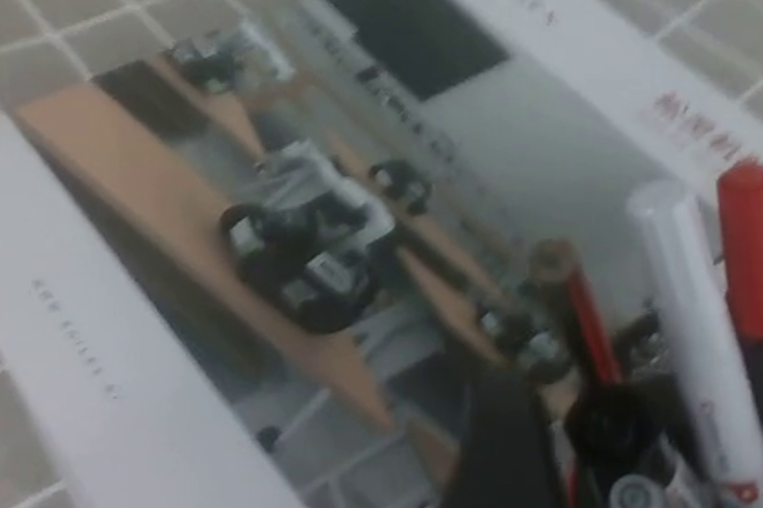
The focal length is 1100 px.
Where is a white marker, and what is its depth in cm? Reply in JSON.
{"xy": [665, 210], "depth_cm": 23.9}
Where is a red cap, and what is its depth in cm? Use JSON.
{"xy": [754, 197], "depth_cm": 24.4}
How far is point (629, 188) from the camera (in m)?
0.416
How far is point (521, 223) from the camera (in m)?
0.399
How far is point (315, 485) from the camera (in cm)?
32.9
